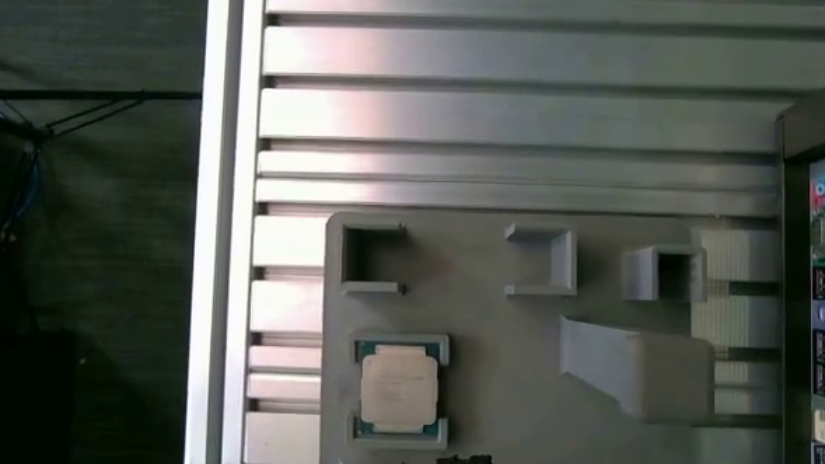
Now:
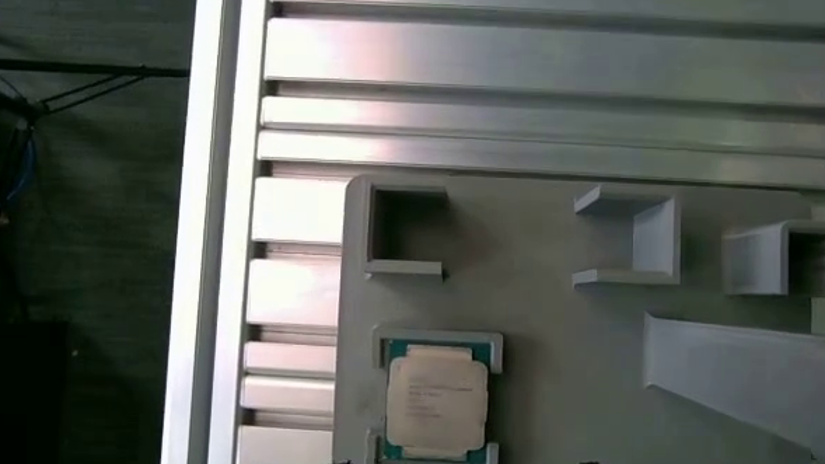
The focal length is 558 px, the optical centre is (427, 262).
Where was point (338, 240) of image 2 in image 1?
[321, 264]
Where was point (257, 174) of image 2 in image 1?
[255, 213]
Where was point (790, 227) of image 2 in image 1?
[658, 250]
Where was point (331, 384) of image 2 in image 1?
[318, 378]
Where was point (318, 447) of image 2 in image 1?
[310, 427]
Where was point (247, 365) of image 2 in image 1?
[251, 364]
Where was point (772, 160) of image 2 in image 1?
[661, 194]
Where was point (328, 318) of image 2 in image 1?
[315, 325]
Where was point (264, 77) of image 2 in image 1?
[259, 136]
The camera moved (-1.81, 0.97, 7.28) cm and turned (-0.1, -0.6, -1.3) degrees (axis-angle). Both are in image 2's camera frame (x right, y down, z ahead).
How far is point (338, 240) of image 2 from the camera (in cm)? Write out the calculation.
Same point in image 1: (321, 264)
Lens distortion: small
With the camera's turn undone = (321, 264) rotated by (0.1, 0.6, 1.3) degrees = (327, 261)
Disparity in y = 261 − 240 = 21 px
Pixels from centre = 261 − 262 = -1 px
Depth = (focal length × move down − pixels from centre × move ahead) / disparity = (558 × 0.97 − (-1) × 7.28) / 21 = (541.26 − (-7.28)) / 21 = 548.54 / 21 = 26.1 cm
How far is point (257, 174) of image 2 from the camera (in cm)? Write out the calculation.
Same point in image 1: (255, 213)
Lens distortion: small
With the camera's turn undone = (255, 213) rotated by (0.1, 0.6, 1.3) degrees = (263, 208)
Disparity in y = 208 − 174 = 34 px
Pixels from centre = 208 − 262 = -54 px
Depth = (focal length × move down − pixels from centre × move ahead) / disparity = (558 × 0.97 − (-54) × 7.28) / 34 = (541.26 − (-393.12)) / 34 = 934.38 / 34 = 27.5 cm
